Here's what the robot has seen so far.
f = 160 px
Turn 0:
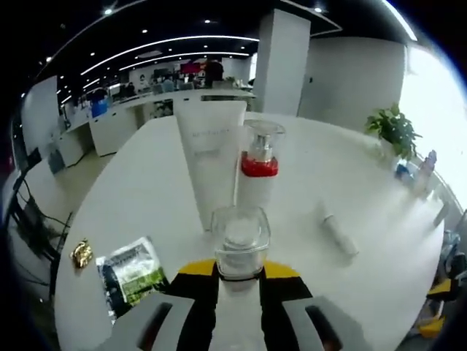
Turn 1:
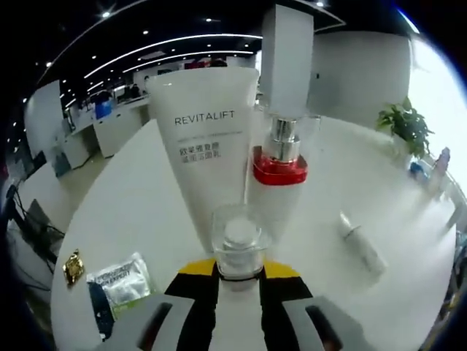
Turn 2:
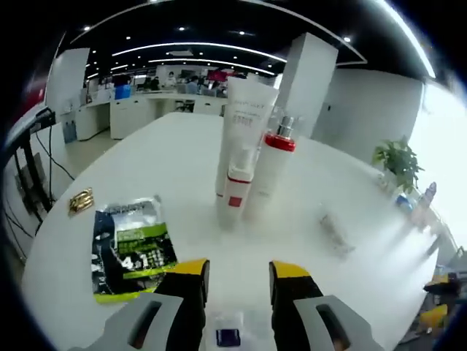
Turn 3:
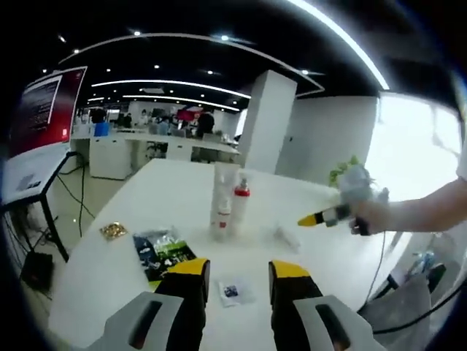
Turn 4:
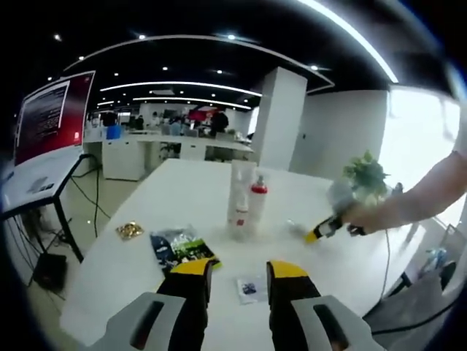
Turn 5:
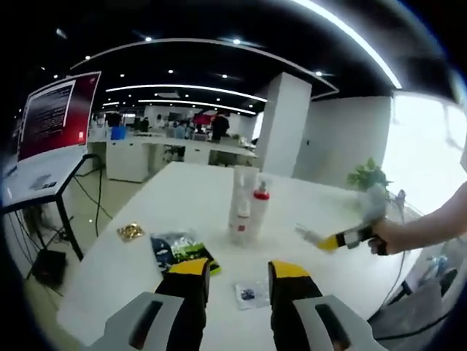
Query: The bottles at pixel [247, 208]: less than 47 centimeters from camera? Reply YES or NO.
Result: YES
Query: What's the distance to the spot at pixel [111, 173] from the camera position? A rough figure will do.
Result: Approximately 212 centimeters
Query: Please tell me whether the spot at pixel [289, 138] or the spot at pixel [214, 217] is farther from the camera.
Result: The spot at pixel [289, 138]
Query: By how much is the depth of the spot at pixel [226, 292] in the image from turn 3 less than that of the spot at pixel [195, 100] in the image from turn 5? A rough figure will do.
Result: 466 centimeters
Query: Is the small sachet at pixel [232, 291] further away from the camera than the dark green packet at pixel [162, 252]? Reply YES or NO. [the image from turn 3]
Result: NO
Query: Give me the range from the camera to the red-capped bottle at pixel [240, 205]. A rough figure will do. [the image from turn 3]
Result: Approximately 38 centimeters
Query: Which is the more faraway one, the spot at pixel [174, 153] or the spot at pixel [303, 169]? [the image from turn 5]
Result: The spot at pixel [174, 153]
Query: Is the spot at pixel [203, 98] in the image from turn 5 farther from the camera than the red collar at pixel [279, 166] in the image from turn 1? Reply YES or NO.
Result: YES
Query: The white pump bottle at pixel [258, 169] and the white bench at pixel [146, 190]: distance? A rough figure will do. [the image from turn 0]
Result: Approximately 27 centimeters
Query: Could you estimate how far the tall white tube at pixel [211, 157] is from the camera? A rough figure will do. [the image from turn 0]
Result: Approximately 13 centimeters
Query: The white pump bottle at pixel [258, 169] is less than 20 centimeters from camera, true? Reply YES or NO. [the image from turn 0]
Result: YES
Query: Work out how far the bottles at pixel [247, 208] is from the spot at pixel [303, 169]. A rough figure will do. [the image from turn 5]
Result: Approximately 346 centimeters
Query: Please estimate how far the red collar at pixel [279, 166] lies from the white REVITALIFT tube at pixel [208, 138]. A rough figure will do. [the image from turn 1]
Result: Approximately 5 centimeters
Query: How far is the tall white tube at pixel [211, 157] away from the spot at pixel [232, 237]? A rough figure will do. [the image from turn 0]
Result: Approximately 8 centimeters
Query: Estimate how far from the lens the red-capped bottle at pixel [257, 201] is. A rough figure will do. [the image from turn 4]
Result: Approximately 37 centimeters
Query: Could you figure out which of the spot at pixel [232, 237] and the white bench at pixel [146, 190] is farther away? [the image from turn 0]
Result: The white bench at pixel [146, 190]
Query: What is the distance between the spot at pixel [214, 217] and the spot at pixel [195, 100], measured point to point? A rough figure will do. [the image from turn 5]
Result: Approximately 586 centimeters
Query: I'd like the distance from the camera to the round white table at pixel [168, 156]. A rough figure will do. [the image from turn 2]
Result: Approximately 35 centimeters
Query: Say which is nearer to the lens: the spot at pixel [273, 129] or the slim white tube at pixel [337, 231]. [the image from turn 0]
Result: The spot at pixel [273, 129]
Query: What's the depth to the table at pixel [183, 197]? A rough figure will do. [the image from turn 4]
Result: Approximately 53 centimeters
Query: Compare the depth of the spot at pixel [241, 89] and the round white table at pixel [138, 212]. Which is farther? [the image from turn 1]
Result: The round white table at pixel [138, 212]
